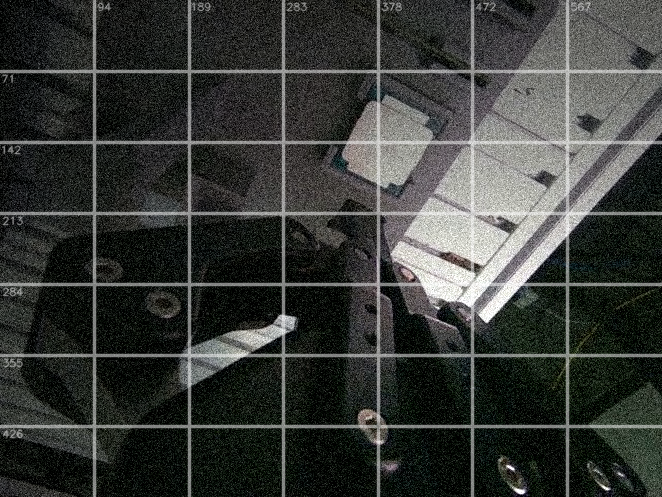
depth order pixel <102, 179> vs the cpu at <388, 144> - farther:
cpu at <388, 144>
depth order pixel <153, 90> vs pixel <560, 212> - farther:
pixel <560, 212>
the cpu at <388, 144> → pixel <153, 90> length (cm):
14
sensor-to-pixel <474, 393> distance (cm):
8
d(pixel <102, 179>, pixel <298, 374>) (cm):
9
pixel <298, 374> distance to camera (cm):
8
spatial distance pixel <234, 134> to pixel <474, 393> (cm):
22
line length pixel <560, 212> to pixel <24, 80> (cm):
35
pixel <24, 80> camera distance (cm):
25
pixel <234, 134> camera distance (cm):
25
